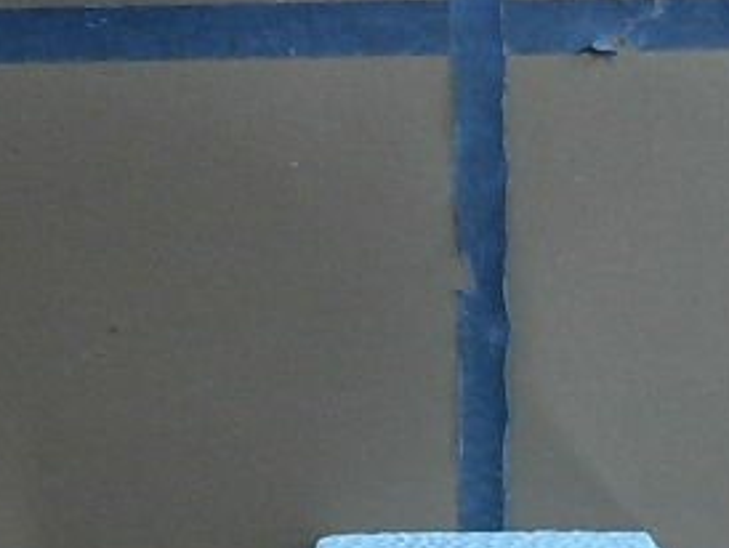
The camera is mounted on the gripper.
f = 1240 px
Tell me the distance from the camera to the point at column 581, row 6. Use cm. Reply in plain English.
Close to 21.8 centimetres.
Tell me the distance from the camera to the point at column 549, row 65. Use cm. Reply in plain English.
21.9 centimetres or so.
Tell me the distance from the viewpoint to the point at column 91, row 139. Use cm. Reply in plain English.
22.4 centimetres.
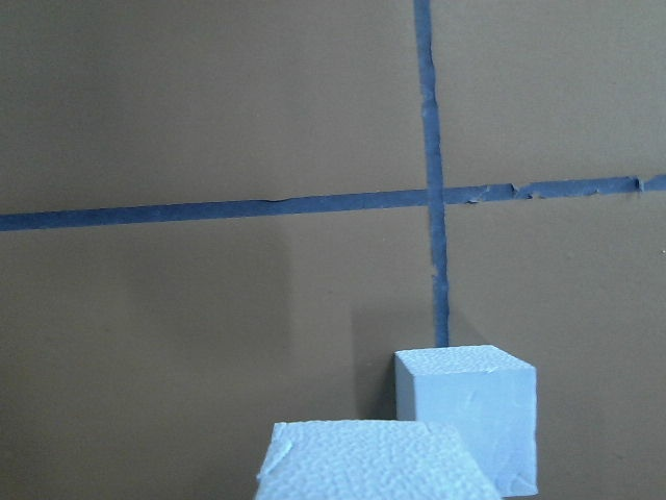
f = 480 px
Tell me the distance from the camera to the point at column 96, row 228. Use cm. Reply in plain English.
Close to 28.3 centimetres.
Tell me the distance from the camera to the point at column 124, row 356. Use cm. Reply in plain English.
28.5 centimetres or so.
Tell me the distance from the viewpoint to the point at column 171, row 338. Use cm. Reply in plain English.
28.6 centimetres.
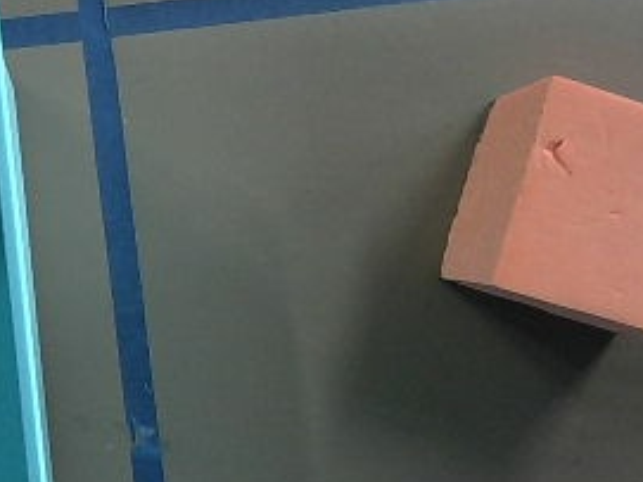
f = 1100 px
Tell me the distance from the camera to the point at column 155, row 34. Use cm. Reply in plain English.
Close to 35.5 centimetres.
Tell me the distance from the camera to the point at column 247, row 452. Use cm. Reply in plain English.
36.4 centimetres or so.
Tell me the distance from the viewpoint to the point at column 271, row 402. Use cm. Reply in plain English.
36.5 centimetres.
